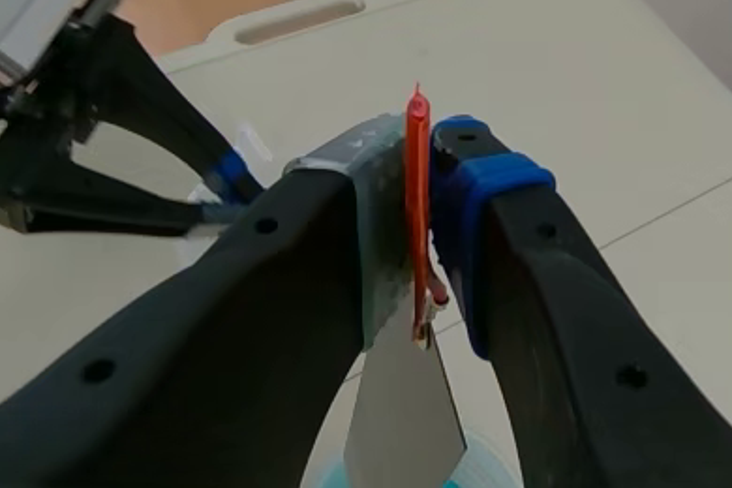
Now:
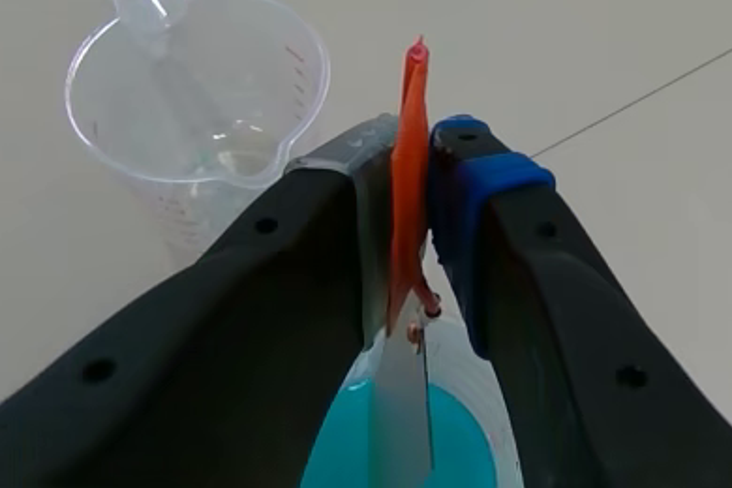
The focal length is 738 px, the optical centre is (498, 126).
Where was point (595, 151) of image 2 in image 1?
hidden
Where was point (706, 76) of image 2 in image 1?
[683, 215]
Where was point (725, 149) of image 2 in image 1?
[696, 281]
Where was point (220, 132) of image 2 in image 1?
hidden
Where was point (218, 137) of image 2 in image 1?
hidden
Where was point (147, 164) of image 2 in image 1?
hidden
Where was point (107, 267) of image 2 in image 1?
hidden
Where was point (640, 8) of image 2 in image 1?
[630, 154]
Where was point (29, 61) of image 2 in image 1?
hidden
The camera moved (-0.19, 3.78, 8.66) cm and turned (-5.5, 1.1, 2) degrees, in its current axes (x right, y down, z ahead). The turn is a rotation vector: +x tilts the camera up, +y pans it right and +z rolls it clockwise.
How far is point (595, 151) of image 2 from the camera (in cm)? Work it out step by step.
Same point in image 1: hidden, so can't triangulate
Estimated depth ≈ 39.0 cm
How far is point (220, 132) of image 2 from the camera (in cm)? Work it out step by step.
Same point in image 1: hidden, so can't triangulate
Estimated depth ≈ 35.6 cm
